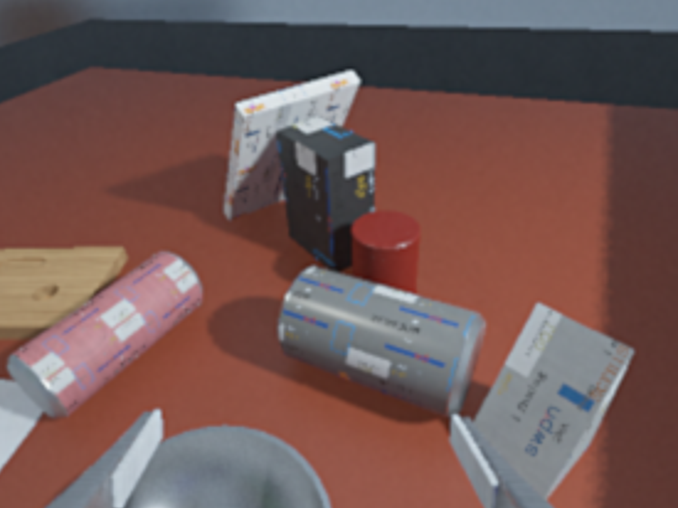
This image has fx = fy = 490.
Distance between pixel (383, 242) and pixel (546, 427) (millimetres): 155 mm
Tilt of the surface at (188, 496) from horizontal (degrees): 41°
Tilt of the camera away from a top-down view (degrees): 54°
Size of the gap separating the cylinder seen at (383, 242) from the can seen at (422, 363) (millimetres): 18 mm
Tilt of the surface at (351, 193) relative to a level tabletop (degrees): 90°
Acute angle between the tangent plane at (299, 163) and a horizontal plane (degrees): 90°
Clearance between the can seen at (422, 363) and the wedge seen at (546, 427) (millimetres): 10 mm
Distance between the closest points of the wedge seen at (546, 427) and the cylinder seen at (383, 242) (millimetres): 102 mm
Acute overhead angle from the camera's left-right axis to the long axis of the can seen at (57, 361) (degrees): 59°
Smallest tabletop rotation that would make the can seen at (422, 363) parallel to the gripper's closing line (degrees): 29°
